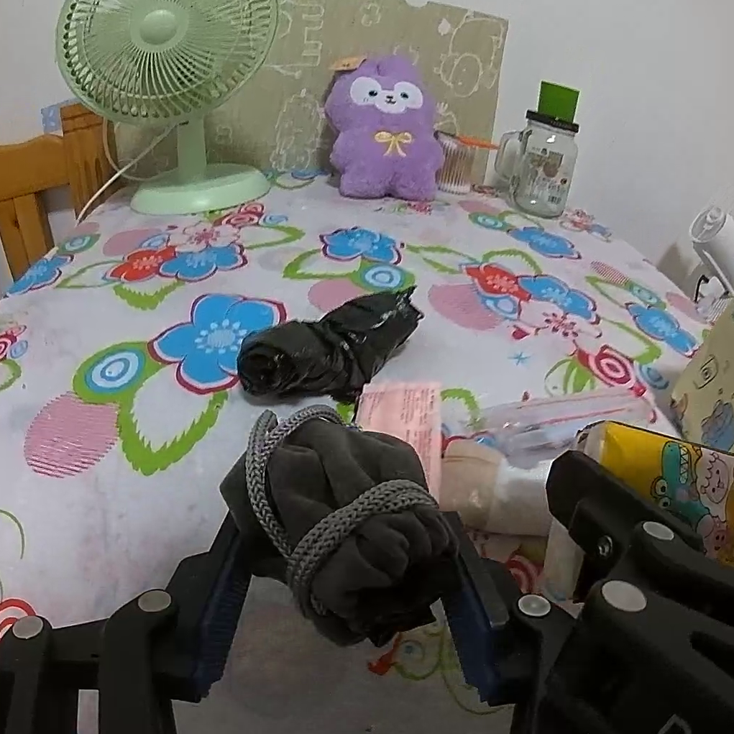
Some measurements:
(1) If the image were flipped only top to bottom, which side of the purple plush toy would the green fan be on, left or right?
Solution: Left.
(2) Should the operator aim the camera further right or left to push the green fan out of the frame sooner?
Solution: Right.
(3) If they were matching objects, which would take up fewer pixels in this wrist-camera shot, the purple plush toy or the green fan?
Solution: The purple plush toy.
